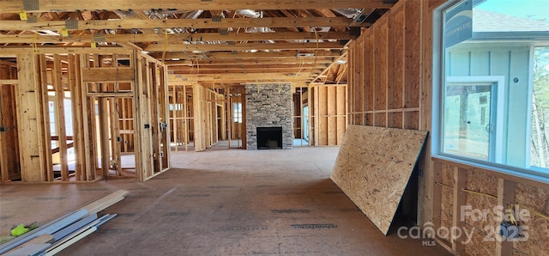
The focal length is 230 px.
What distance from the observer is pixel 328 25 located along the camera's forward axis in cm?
418

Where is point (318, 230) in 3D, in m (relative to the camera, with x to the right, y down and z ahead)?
(0.55, 1.28, 2.91)

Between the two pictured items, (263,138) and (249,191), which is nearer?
(249,191)

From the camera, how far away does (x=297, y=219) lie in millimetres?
3219

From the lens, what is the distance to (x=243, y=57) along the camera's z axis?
6.05m

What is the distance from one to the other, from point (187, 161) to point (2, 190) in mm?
4100

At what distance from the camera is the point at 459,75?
300cm

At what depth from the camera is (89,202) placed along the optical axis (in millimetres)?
4004

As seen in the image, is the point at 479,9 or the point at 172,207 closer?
the point at 479,9

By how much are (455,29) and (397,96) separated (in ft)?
3.37

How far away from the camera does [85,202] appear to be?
4.01 m

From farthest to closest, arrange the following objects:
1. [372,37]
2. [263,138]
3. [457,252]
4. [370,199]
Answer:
[263,138]
[372,37]
[370,199]
[457,252]

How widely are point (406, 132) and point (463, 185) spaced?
3.08 ft

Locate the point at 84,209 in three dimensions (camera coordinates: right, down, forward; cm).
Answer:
(-266, 114, 326)

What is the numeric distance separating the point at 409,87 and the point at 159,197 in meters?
4.43

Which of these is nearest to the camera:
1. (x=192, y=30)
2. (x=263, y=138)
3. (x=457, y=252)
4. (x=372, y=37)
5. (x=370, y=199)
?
(x=457, y=252)

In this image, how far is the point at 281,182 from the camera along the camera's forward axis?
5000 mm

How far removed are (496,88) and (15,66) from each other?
10399 mm

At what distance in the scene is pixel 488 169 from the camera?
198cm

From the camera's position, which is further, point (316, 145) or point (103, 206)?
point (316, 145)

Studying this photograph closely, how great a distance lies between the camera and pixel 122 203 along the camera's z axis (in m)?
3.92

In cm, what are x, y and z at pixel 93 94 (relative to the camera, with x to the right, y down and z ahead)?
(-412, -75, 529)

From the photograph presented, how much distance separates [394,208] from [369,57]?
2759 millimetres
